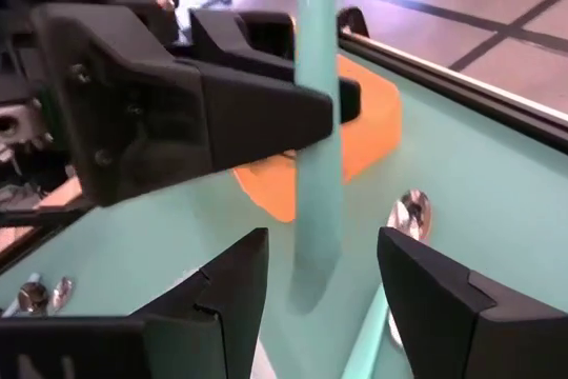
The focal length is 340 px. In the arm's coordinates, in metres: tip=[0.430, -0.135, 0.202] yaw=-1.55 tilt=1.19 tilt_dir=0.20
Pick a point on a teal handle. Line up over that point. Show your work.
Teal handle: pixel (369, 335)
Where the gripper would land: (332, 248)
Offset right in the picture ≈ -0.035 m, ignoring height (the point only appears right of the landing spot because of the viewpoint)
Offset up in the picture ≈ 0.048 m, ignoring height (the point only appears below the landing spot because of the viewpoint)
Picture right, in the arm's axes = (cos(yaw), sin(yaw)) = (cos(-1.55), sin(-1.55)) = (0.021, -1.000)
Picture up, in the arm's axes = (-sin(yaw), cos(yaw)) = (1.000, 0.021)
Move = offset right × picture right + offset up × picture up = -0.035 × (0.021, -1.000) + 0.048 × (1.000, 0.021) = (0.047, 0.036) m
New position = tip + move = (0.430, -0.135) + (0.047, 0.036) = (0.477, -0.099) m
Distance to move = √(0.047² + 0.036²) = 0.059 m
Lined up before the move (within 0.02 m)? 0.059 ≥ 0.02, so no
